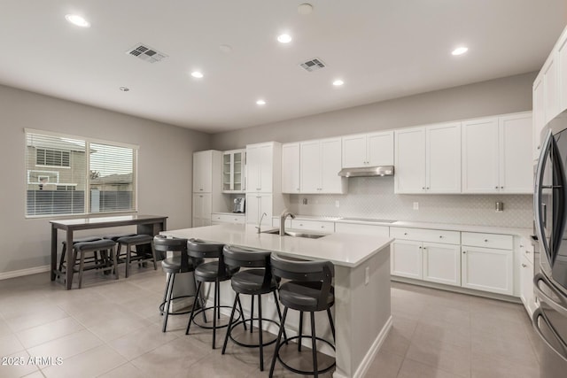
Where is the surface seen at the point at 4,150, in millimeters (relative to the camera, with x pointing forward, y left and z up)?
(4125, 4318, 604)

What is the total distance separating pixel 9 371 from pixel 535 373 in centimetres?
401

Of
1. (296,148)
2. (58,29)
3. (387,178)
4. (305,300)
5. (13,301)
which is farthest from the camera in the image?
(296,148)

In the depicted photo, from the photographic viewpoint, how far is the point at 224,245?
2.36 m

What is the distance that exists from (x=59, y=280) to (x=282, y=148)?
174 inches

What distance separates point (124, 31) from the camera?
2.71m

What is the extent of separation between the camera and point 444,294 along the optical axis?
362cm

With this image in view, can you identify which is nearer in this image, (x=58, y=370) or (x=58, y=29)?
(x=58, y=370)

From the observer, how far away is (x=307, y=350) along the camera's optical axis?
7.61ft

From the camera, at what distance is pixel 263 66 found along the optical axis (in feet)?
11.4

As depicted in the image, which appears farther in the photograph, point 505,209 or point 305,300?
point 505,209

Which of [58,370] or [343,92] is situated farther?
[343,92]

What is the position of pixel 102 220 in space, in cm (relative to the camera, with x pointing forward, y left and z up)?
(432, 294, -52)

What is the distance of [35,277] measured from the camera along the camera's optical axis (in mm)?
4234

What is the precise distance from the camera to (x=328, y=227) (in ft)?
15.4

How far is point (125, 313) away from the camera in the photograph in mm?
3023

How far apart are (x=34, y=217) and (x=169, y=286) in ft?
10.7

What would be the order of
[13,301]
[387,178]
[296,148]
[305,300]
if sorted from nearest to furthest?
[305,300]
[13,301]
[387,178]
[296,148]

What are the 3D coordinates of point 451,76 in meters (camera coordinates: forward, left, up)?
(3.73, -2.35, 1.58)

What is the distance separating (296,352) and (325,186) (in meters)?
3.20

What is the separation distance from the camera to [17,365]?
2.11 metres

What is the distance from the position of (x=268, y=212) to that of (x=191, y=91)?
269 cm

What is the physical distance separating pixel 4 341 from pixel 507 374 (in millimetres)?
4272
